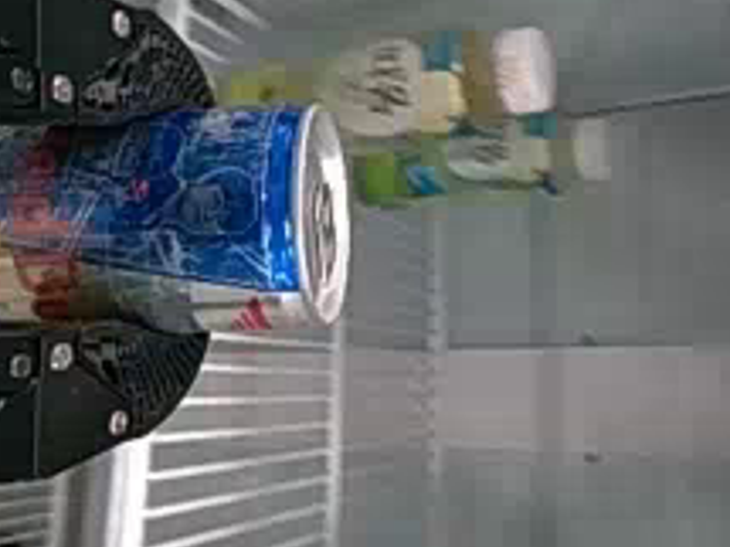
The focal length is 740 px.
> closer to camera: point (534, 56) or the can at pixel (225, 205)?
The can at pixel (225, 205).
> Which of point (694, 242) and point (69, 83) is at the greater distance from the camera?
Point (694, 242).
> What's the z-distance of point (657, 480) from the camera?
55.4 centimeters.
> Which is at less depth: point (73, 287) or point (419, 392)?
Point (73, 287).
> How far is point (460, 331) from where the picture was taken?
65.1 centimeters.
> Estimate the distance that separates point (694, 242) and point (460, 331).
21.2 centimeters.
